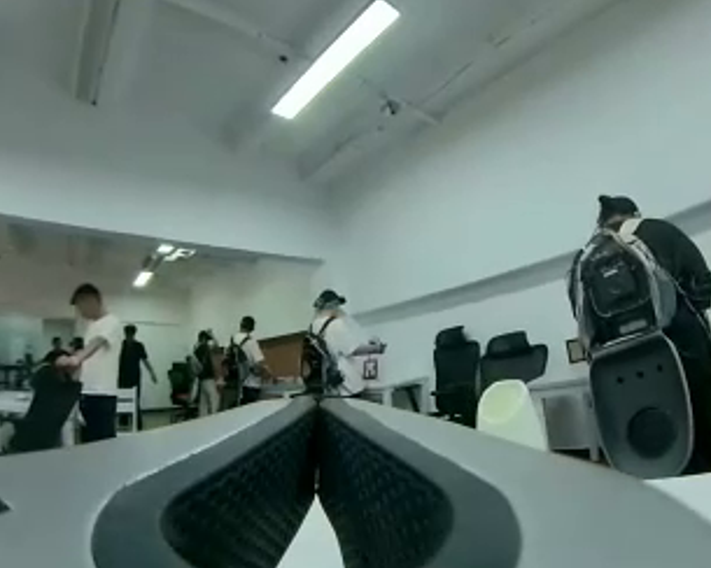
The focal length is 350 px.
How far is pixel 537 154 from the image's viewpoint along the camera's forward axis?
242.5 cm

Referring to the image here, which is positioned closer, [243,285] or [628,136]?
[628,136]

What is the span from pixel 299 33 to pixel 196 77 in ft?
3.318

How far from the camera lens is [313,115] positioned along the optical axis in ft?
10.286

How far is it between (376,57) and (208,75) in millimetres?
1470

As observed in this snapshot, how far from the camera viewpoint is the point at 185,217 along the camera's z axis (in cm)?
291.4

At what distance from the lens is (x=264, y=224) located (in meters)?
3.455

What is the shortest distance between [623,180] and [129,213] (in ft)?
12.346

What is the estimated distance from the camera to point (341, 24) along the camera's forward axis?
85.45 inches

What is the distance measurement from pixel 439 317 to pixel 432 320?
7.7cm

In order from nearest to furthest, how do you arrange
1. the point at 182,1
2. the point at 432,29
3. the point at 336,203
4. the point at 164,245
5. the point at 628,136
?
the point at 182,1
the point at 628,136
the point at 432,29
the point at 164,245
the point at 336,203

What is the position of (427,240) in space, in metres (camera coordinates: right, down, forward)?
(0.663, -0.383, 3.187)

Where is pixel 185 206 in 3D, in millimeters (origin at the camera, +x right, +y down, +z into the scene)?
(-1556, -684, 2928)

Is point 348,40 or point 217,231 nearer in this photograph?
point 348,40

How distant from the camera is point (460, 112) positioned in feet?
9.464

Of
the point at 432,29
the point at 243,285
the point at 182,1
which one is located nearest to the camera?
the point at 182,1

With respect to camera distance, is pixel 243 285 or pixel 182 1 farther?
pixel 243 285

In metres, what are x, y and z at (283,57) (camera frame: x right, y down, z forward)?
(-0.576, -1.859, 2.463)

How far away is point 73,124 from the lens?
7.509 feet

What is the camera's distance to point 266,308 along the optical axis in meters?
5.174

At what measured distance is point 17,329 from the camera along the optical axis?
176.97 inches

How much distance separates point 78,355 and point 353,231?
2.831m

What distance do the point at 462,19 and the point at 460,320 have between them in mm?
2438
